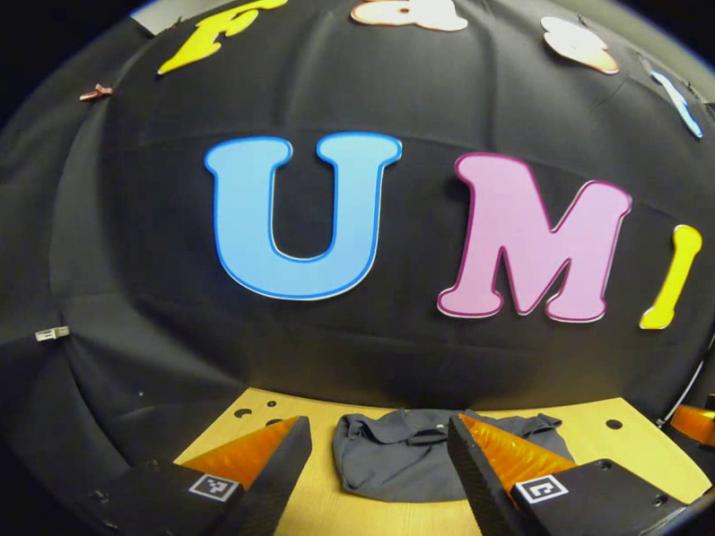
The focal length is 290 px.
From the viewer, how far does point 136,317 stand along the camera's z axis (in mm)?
550

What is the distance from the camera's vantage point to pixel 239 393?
2.086ft

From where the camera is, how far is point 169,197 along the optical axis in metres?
0.478

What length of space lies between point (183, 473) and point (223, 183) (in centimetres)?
49.9

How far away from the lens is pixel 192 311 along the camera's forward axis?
0.541 meters

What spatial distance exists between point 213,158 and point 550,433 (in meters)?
0.896

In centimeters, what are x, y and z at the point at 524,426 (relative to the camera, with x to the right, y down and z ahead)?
(34.6, 37.1, 44.0)

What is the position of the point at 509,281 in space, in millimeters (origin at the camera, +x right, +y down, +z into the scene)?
(247, 22, 423)

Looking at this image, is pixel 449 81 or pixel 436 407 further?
pixel 436 407

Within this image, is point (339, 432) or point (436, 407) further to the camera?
point (436, 407)

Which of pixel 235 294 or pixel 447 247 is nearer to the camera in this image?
pixel 447 247

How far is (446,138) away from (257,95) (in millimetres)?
346

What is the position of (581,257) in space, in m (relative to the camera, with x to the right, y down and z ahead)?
(0.383, -0.031, 0.386)

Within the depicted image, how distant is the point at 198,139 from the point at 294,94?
206 millimetres

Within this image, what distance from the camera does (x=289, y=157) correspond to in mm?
431

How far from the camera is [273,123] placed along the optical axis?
1.384ft

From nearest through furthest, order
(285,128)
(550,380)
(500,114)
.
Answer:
(500,114) → (285,128) → (550,380)

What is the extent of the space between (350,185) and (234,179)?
0.206 metres

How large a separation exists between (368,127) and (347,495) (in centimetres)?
66.5

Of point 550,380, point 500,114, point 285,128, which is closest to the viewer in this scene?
point 500,114

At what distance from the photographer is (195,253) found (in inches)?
19.65

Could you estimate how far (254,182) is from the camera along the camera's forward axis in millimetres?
446

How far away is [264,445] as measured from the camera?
0.102 metres
